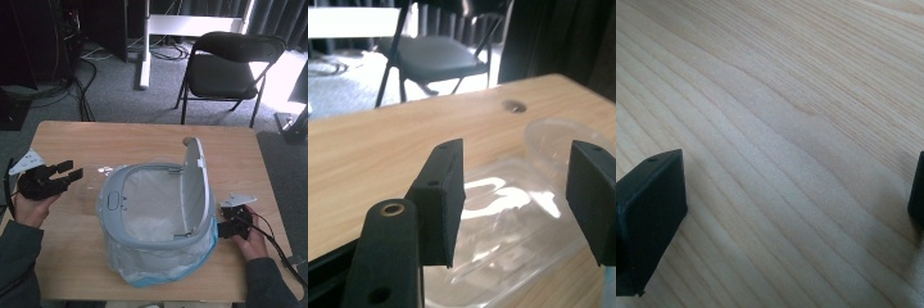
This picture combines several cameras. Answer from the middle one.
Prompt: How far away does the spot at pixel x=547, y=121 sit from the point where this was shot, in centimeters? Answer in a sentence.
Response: The depth of the spot at pixel x=547, y=121 is 36.7 cm.

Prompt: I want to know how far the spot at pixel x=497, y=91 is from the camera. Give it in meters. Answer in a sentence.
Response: From the lens, the spot at pixel x=497, y=91 is about 0.568 m away.

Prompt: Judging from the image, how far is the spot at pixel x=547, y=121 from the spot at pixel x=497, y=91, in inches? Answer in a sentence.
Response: The estimated distance from the spot at pixel x=497, y=91 to the spot at pixel x=547, y=121 is 8.7 in.

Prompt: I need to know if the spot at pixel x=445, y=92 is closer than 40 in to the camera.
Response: no

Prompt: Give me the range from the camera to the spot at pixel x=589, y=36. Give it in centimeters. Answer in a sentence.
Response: Relative to the camera, the spot at pixel x=589, y=36 sits at a depth of 139.1 cm.

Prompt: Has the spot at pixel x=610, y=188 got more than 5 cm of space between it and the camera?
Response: yes

